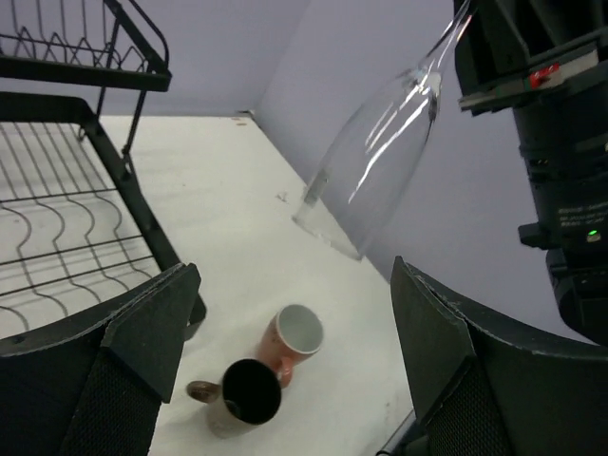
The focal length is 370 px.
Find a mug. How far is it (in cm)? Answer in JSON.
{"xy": [243, 403], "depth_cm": 42.3}
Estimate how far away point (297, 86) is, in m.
0.867
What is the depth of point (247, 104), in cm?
92.7
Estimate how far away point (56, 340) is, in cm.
7.5
